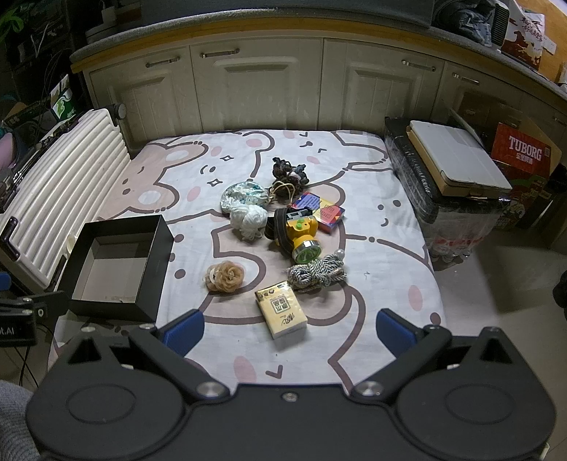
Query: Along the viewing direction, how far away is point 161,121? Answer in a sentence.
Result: The distance from the camera to point 161,121 is 73.9cm.
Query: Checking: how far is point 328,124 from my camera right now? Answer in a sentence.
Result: Measured from the camera, point 328,124 is 75.8cm away.
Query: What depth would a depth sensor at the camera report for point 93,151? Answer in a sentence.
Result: The camera sees point 93,151 at a depth of 53.8cm.
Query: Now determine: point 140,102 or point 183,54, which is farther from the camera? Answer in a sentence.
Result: Between point 140,102 and point 183,54, the greater distance from the camera belongs to point 140,102.
